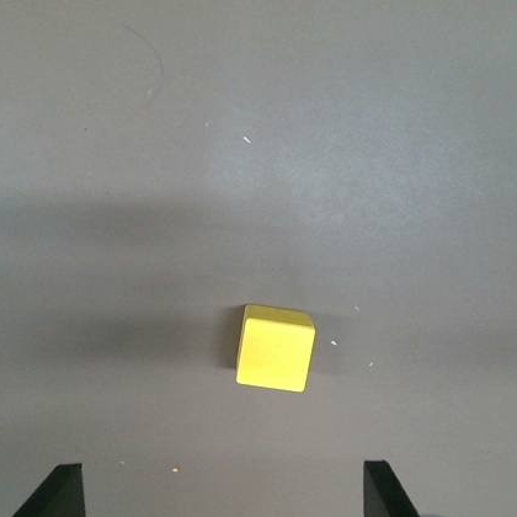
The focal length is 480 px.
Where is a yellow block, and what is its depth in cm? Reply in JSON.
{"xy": [276, 350], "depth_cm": 33.4}
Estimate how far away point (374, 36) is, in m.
0.337
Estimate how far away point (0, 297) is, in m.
0.369
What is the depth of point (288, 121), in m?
0.348
